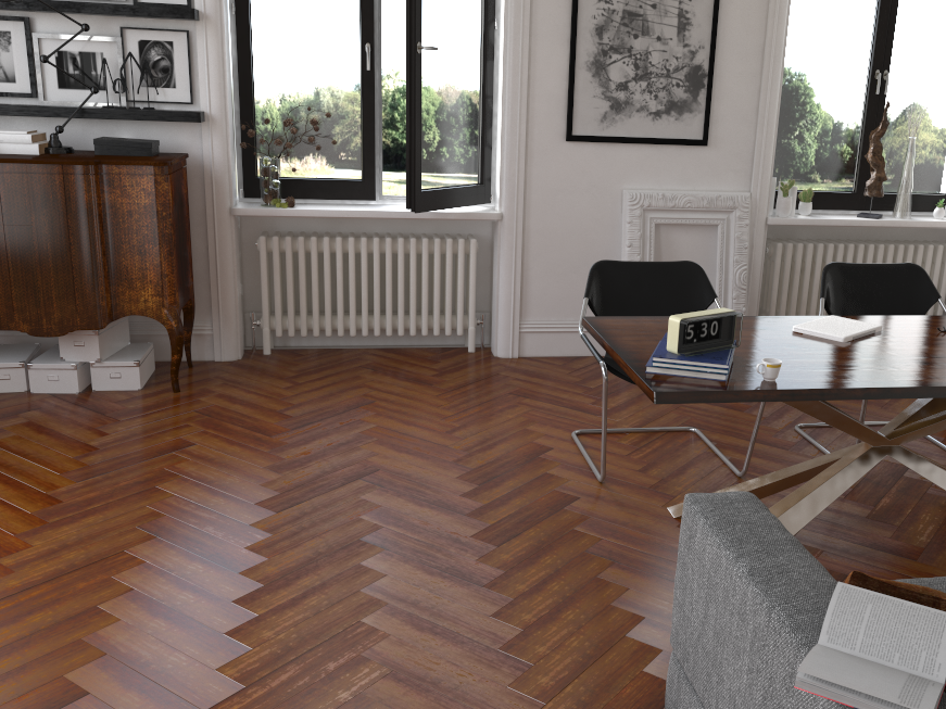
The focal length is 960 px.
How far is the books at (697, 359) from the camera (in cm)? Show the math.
Endpoints: (656, 347), (730, 362)
Real size ≈ 25.8 cm
Size in pixels = √((730 - 656)² + (362 - 347)²) = 76 px
Depth = focal length · real size / size in pixels = 960 · 25.8 / 76 = 325.9 cm
